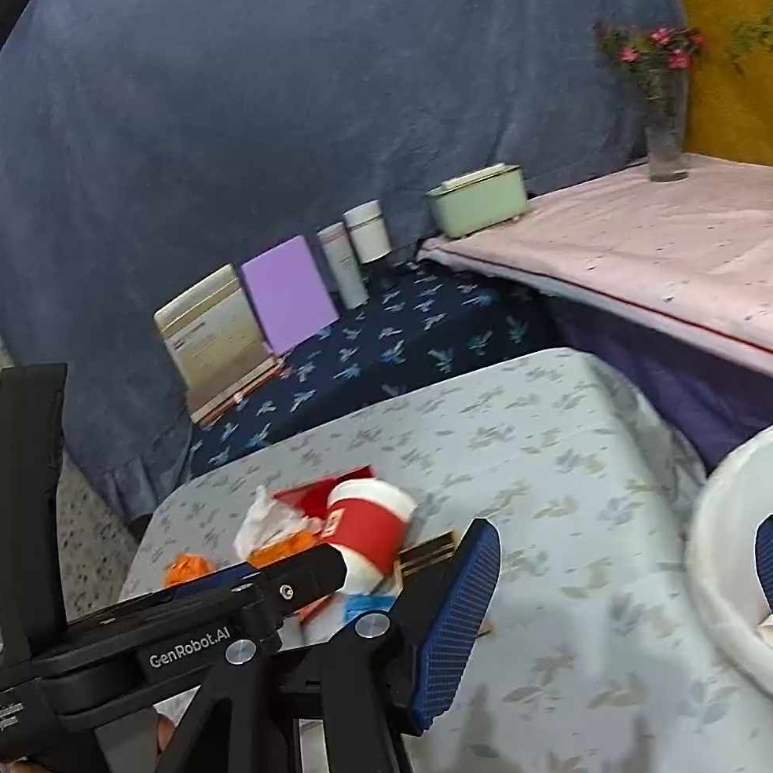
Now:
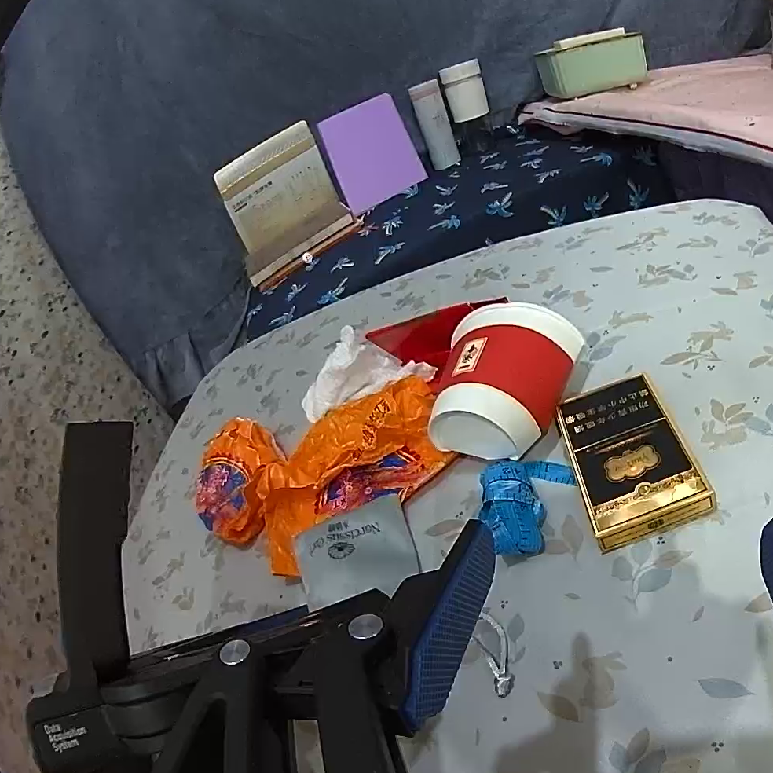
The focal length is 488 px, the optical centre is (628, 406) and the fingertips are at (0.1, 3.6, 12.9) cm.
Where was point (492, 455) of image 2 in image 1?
[351, 592]
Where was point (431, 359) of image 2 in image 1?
[320, 514]
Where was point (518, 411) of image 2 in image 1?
[365, 563]
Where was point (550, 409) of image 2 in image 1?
[389, 559]
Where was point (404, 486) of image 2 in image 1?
[302, 611]
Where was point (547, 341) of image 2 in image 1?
[384, 510]
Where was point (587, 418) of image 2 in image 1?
[413, 565]
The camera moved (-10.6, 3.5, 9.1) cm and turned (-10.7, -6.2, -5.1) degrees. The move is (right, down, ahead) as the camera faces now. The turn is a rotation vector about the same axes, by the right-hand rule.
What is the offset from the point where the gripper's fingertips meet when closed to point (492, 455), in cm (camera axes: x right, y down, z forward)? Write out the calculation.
In image 1: (351, 592)
Lens distortion: too large to triangulate
Depth by eye ≈ 23.8 cm
Right of the camera ≈ -6.9 cm
Down from the camera ≈ 2.5 cm
From the fingertips = (right, down, depth) - fingertips = (-6.9, 2.5, 23.8) - (0.1, 3.6, 12.9) = (-7.0, -1.1, 10.9) cm
Between the fingers? no
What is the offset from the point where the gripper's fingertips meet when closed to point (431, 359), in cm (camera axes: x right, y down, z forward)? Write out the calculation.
In image 1: (320, 514)
Lens distortion: too large to triangulate
Depth by eye ≈ 32.1 cm
Right of the camera ≈ -13.8 cm
Down from the camera ≈ -3.3 cm
From the fingertips = (right, down, depth) - fingertips = (-13.8, -3.3, 32.1) - (0.1, 3.6, 12.9) = (-13.9, -6.9, 19.2) cm
Between the fingers? no
